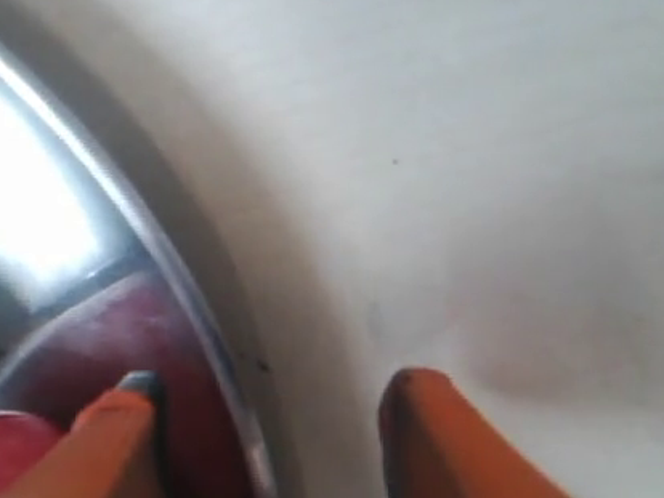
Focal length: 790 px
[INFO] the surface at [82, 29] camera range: 15 cm
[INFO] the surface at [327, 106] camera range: 14 cm
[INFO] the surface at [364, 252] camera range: 15 cm
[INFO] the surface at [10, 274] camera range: 17 cm
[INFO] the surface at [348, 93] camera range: 13 cm
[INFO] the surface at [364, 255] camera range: 15 cm
